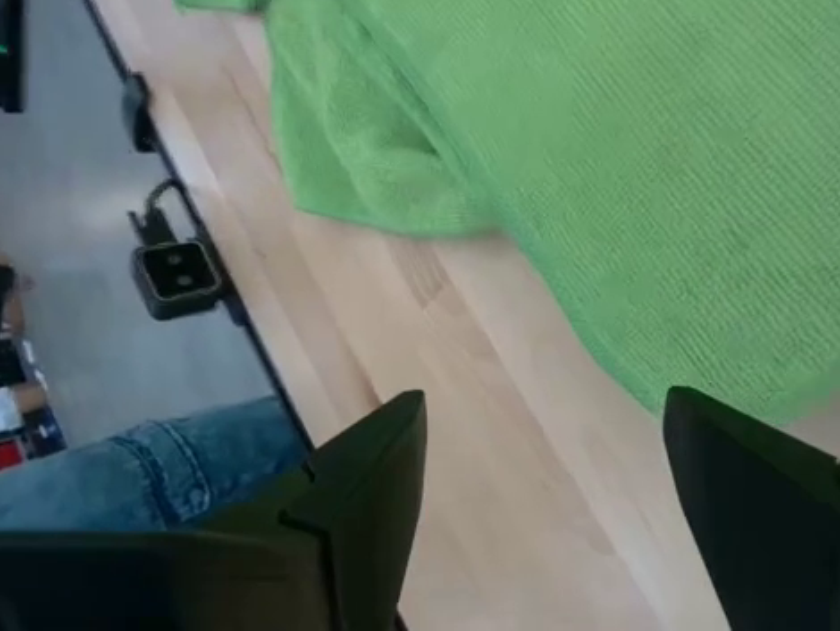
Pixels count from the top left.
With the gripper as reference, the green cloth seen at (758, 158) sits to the right.
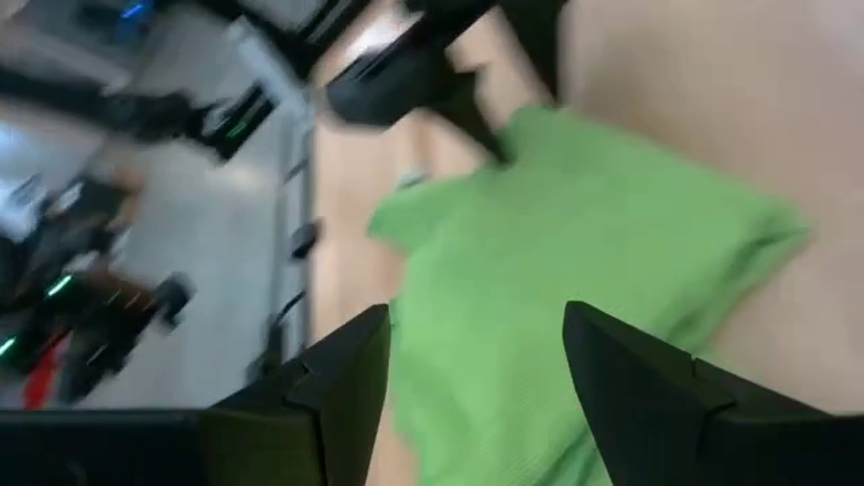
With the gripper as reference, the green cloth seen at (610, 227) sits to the right.
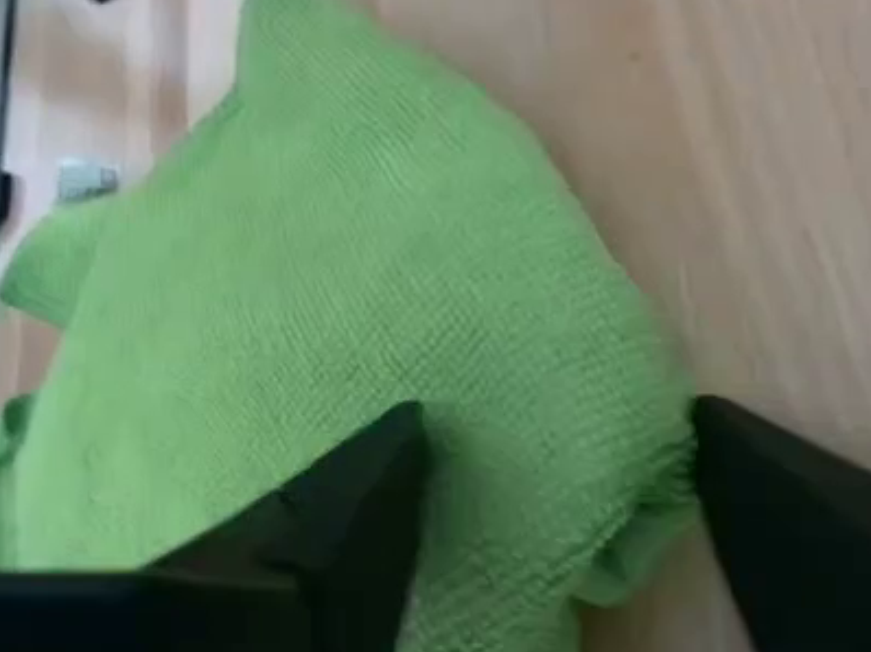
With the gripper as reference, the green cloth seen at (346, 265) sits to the left.
